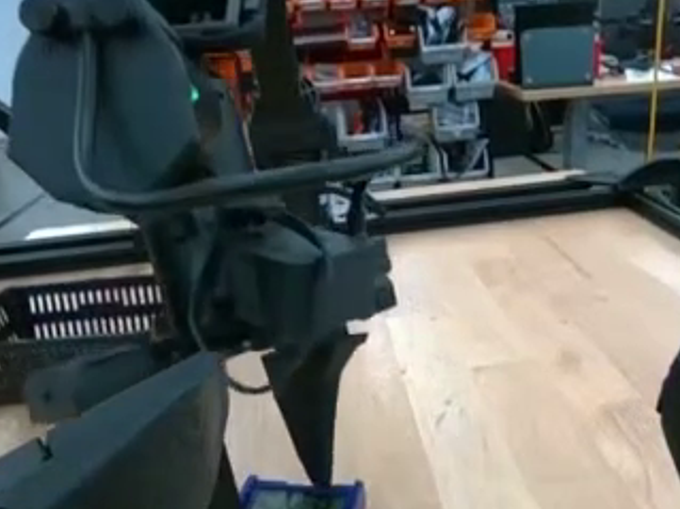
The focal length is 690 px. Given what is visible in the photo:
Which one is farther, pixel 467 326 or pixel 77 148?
pixel 467 326

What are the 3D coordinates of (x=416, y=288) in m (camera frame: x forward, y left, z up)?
(0.610, -0.069, -0.031)

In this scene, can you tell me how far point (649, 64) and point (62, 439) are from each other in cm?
268.6

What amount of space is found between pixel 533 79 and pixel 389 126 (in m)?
0.506

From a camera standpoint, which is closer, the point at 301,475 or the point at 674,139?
the point at 301,475

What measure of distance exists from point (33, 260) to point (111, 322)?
243mm

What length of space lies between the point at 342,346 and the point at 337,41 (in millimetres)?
2071

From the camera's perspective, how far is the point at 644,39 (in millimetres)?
2592

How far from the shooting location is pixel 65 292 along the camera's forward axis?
21.97 inches

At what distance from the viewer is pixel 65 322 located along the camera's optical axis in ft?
1.839

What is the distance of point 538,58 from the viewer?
2186mm

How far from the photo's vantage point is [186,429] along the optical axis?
8.8 centimetres

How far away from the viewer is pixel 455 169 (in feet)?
7.854

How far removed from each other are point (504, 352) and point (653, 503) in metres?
0.170

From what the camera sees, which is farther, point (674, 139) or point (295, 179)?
point (674, 139)

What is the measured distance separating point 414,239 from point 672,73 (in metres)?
1.959

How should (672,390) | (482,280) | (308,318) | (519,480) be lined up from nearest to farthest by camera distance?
(672,390)
(308,318)
(519,480)
(482,280)

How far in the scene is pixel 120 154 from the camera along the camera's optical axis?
0.778 feet

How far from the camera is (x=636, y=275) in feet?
1.914

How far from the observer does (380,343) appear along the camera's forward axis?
51.6 centimetres

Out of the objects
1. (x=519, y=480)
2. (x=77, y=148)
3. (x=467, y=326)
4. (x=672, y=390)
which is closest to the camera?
(x=672, y=390)

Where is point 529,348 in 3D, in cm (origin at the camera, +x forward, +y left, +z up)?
(48.4, -13.6, -6.7)

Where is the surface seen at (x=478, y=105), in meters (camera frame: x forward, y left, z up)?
(2.313, -0.471, 0.504)
